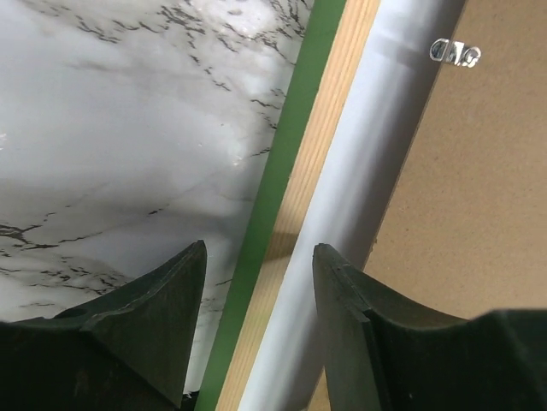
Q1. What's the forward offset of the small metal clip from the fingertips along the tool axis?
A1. About 8.3 centimeters, forward only.

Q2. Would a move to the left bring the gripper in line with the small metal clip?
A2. nope

